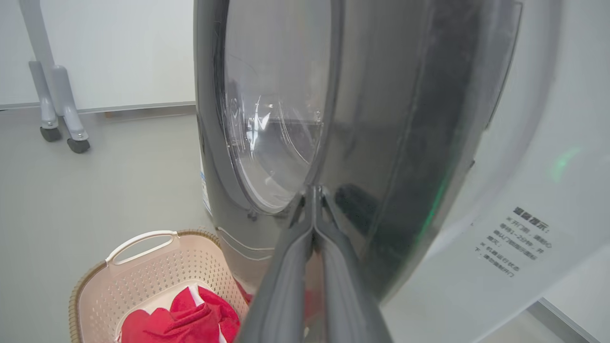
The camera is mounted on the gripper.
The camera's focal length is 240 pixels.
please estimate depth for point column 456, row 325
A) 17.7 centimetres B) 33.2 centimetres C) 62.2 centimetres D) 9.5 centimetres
A
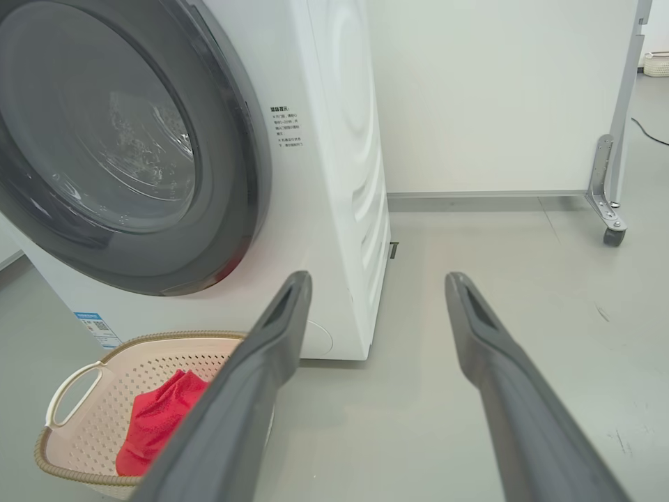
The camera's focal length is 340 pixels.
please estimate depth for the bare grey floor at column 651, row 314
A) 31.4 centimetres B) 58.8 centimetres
B
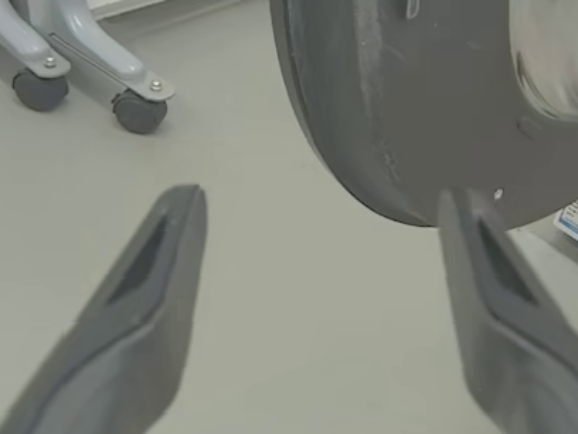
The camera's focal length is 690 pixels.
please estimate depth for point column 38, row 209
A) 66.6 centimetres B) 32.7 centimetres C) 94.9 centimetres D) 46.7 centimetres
A
